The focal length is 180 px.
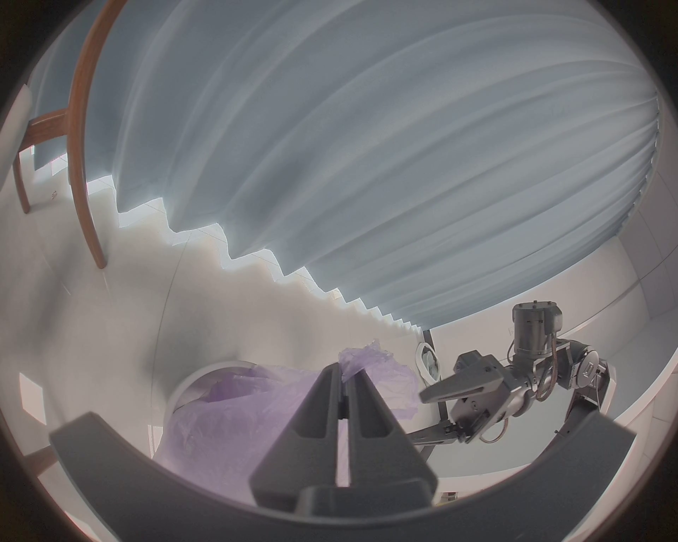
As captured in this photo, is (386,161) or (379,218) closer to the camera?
(386,161)

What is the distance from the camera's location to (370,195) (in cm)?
44.2

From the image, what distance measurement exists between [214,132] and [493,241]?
3.078 feet

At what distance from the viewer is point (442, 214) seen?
0.504m

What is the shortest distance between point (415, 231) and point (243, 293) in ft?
1.928

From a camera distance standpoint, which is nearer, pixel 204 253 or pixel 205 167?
pixel 205 167

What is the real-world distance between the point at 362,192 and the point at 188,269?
523 millimetres

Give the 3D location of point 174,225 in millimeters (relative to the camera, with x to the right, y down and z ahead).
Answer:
(-433, -124, 375)

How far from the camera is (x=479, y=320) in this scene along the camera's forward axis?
4.884ft

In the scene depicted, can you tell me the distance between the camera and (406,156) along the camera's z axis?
367mm

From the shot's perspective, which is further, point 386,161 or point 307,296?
point 307,296

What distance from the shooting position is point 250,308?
1.787ft

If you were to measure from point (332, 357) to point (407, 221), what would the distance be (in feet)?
2.005

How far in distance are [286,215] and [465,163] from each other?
0.444 meters

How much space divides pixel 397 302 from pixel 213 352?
933 mm

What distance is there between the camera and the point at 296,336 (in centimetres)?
63.9

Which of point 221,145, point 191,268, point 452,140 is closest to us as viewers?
point 221,145

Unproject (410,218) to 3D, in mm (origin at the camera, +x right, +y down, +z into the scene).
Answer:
(224, -166, 538)

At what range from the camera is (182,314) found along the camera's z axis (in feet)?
1.232

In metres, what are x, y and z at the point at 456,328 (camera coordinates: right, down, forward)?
(1.194, 0.570, 1.618)

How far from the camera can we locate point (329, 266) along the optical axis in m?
0.721

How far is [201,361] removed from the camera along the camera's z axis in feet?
1.202

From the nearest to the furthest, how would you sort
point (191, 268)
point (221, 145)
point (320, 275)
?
point (221, 145) < point (191, 268) < point (320, 275)
